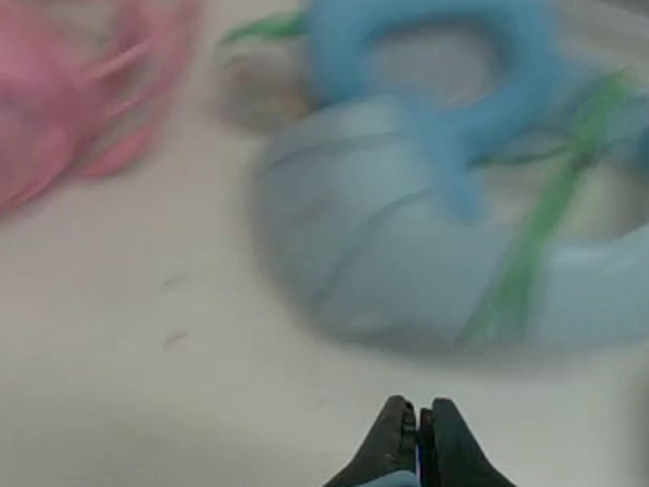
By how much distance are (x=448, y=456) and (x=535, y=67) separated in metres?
0.287

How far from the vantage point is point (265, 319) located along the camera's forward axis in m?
0.376

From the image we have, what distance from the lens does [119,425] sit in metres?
0.359

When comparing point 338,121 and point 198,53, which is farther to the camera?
point 198,53

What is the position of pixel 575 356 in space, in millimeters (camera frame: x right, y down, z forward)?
(116, 52, 366)

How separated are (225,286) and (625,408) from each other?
0.191m

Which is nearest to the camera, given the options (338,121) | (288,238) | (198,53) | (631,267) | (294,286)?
(631,267)

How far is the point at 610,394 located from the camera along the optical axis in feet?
1.179

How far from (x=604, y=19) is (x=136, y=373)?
32.4 centimetres

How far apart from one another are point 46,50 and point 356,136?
0.432 ft

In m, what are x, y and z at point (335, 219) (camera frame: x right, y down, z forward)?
(0.005, -0.008, 0.298)

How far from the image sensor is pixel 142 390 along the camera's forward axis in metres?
0.365

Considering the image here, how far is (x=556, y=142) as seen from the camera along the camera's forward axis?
0.390m

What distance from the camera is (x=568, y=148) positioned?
1.263 feet

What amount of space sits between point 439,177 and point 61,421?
195 millimetres

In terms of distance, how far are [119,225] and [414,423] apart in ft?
0.955

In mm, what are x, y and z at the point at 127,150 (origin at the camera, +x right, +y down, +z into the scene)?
(-87, -41, 383)

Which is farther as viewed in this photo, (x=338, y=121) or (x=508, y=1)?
(x=508, y=1)

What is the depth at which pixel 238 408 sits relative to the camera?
0.361m

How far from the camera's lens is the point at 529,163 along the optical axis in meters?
0.399

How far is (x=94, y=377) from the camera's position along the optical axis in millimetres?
368

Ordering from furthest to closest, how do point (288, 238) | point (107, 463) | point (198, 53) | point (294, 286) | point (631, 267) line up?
point (198, 53) > point (294, 286) > point (107, 463) > point (288, 238) > point (631, 267)
